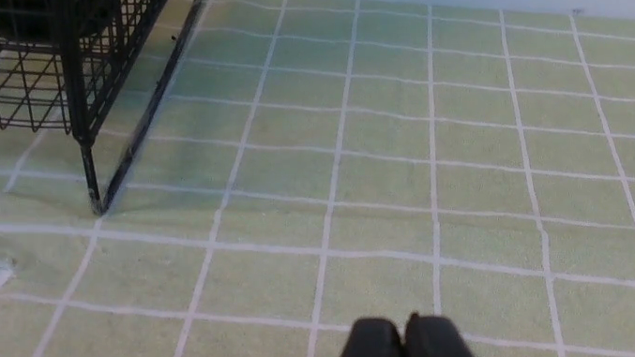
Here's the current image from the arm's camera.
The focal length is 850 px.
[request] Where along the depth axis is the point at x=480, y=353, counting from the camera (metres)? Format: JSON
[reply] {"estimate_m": 0.330}
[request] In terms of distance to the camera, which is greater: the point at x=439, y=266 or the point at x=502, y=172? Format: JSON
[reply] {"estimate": "point at x=502, y=172"}
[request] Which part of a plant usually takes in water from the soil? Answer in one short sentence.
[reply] The roots usually take in water from the soil.
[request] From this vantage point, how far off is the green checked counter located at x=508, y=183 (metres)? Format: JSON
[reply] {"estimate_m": 0.422}
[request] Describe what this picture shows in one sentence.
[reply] A greenish surface with a grid of pale lines has a black wire rack standing at the left, with the dark tips of a gripper at the bottom edge.
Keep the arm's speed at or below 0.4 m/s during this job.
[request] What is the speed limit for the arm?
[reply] The arm's speed limit is 0.4 m/s.
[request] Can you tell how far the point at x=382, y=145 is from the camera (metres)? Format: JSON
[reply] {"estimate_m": 0.445}
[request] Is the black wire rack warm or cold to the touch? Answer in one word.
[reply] Unknown
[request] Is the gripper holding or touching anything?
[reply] No, the gripper doesn't appear to be holding or touching anything.
